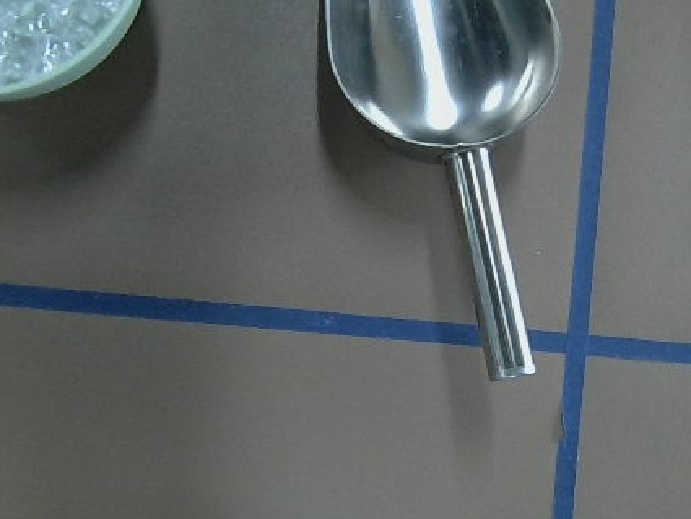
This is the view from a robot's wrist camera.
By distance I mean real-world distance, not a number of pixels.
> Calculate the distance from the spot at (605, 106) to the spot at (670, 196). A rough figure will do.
5 centimetres
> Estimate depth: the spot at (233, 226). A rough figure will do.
34 centimetres
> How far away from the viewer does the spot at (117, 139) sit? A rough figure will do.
34 centimetres
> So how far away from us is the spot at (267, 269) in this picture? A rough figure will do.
34 centimetres
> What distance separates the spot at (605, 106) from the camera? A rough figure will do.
36 centimetres
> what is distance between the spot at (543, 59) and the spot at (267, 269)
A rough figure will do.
15 centimetres
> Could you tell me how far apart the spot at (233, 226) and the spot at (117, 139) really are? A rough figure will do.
6 centimetres
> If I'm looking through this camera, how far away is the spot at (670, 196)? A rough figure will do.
36 centimetres
